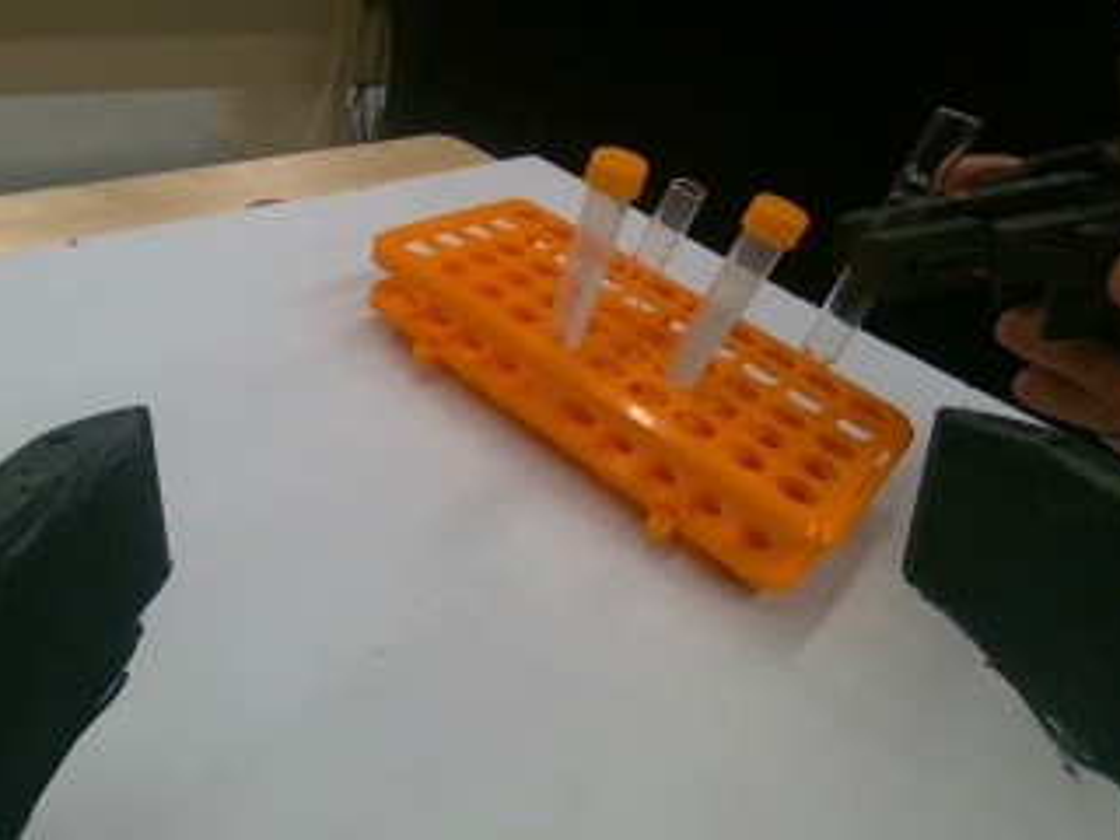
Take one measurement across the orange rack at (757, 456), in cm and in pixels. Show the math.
Actual size ≈ 23.7 cm
Opposite edges: (376, 246), (855, 516)
Size in pixels = √((855 - 376)² + (516 - 246)²) = 550 px
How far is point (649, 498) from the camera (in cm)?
30.9
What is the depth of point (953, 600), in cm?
8.6
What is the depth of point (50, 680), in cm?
6.9
